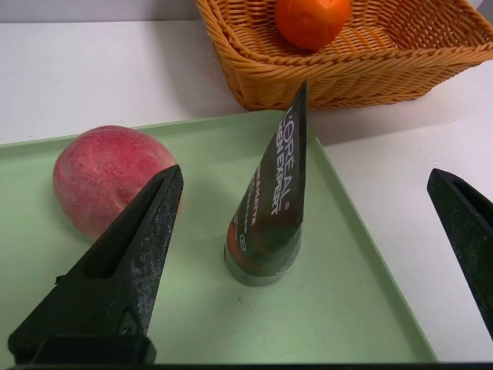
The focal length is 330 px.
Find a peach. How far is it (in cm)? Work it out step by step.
Position in the image: (100, 175)
Opposite edges: (63, 211), (143, 133)
Span in the image = sqrt((143 - 63)^2 + (211 - 133)^2) = 112 px
Actual span ≈ 6.2 cm
Depth = focal length * actual span / span in the image = 330 * 6.2 / 112 = 18.3 cm
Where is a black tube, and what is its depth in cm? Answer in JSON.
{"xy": [269, 216], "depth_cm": 14.4}
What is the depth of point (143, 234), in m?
0.086
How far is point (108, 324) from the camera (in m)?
0.066
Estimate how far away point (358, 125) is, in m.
0.350
